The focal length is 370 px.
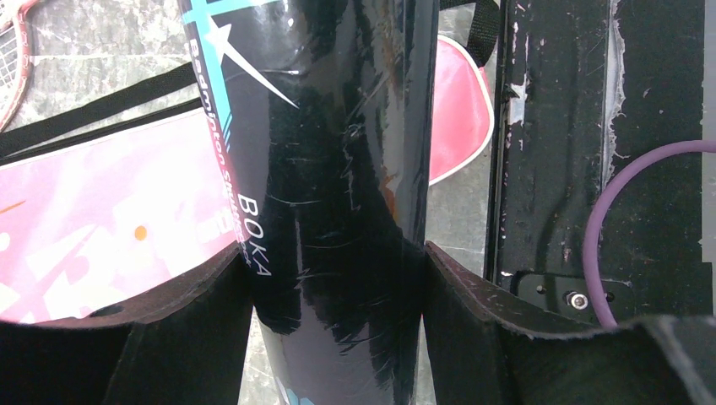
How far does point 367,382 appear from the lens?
0.123 meters

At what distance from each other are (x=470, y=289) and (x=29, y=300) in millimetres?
374

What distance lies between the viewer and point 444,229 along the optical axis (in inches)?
10.30

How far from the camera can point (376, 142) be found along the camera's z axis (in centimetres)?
8.5

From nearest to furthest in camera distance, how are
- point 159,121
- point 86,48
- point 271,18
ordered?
point 271,18 → point 159,121 → point 86,48

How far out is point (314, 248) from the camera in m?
0.095

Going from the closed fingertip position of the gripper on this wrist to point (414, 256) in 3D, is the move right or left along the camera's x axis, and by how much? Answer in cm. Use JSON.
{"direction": "right", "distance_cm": 2.4}

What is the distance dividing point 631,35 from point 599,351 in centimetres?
28.7

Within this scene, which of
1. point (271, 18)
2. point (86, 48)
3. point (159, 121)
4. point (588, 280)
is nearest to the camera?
point (271, 18)

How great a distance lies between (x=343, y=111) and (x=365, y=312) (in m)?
0.060

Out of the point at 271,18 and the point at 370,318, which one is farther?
the point at 370,318

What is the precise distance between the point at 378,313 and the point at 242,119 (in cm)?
6.7

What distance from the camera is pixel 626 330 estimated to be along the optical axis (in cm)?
4.0

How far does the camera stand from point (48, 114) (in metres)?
0.335

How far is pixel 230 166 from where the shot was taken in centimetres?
9.2

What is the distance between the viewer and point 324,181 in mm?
86

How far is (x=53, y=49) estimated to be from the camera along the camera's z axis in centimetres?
33.9

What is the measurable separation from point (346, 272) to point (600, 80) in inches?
9.73

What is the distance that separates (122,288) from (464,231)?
0.270m

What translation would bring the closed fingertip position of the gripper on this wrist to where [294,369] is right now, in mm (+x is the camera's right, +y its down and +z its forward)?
(-15, 38, -27)

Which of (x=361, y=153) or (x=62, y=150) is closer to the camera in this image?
(x=361, y=153)

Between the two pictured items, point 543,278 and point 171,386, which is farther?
point 543,278

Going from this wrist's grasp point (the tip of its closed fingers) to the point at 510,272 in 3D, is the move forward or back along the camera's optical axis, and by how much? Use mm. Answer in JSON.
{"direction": "forward", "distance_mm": 100}

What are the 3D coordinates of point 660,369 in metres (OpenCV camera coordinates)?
(0.030, 0.016, 0.036)

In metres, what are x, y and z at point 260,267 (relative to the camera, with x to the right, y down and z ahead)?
(-0.028, 0.018, 0.106)

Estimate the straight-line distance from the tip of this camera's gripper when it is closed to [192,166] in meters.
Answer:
0.192

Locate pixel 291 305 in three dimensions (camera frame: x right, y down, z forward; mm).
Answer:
(-19, 29, 107)
